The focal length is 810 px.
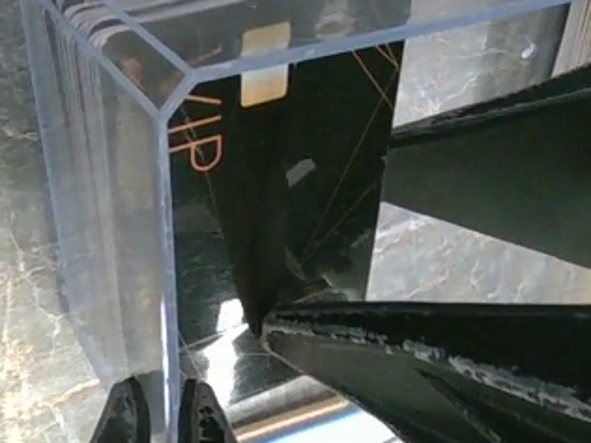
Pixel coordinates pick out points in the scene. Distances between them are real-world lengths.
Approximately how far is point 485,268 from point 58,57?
0.577 feet

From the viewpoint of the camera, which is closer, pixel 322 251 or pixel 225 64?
pixel 225 64

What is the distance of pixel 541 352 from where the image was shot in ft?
0.373

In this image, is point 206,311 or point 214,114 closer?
point 214,114

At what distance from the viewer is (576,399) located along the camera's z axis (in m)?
0.106

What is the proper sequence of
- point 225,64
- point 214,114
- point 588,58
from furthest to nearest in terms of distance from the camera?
point 588,58 > point 214,114 > point 225,64

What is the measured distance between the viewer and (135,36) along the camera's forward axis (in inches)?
4.43

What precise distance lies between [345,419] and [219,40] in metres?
0.177

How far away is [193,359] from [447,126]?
6.7cm

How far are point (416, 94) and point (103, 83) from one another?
0.111 metres

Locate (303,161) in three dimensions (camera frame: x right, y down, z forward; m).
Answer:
(0.001, -0.010, 0.149)

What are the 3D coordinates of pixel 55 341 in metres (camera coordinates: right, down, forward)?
(-0.058, 0.029, 0.187)

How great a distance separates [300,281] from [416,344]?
0.042m

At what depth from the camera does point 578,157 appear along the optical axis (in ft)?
0.507

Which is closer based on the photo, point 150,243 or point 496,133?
point 150,243

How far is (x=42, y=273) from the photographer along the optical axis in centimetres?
17.5

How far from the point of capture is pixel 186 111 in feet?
0.420

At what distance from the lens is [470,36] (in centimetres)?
21.0

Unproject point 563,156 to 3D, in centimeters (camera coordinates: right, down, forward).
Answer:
(4.7, -1.1, 15.6)

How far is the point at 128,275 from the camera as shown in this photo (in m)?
0.132

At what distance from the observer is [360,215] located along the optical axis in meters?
0.165

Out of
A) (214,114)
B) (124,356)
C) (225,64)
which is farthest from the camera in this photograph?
(124,356)

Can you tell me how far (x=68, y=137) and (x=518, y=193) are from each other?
0.088 meters
